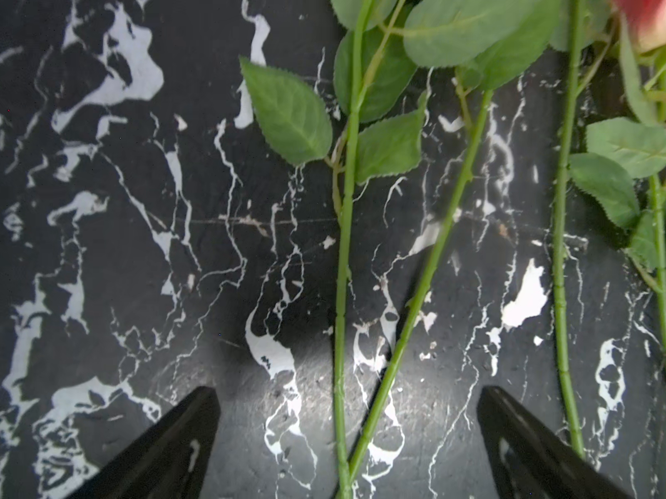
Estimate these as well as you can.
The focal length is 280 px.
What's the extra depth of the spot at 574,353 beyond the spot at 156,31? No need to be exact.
0.04 m
